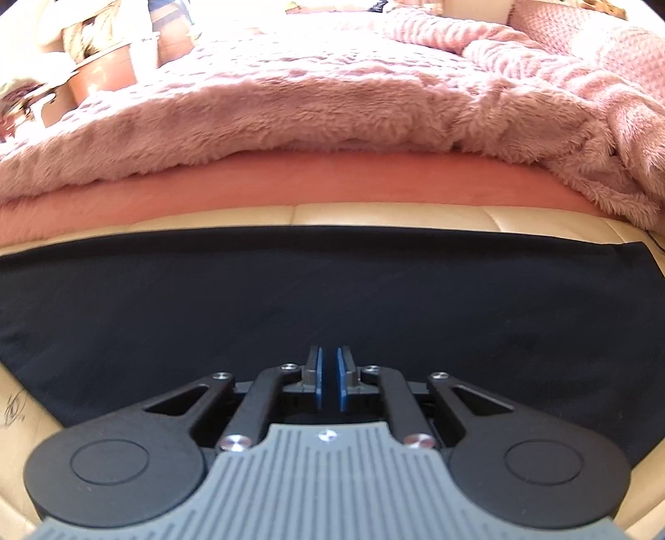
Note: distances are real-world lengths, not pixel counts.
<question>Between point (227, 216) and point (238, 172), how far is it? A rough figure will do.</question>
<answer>3in</answer>
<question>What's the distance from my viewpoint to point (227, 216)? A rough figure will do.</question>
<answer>12in</answer>
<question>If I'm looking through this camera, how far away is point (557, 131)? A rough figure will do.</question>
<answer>12in</answer>
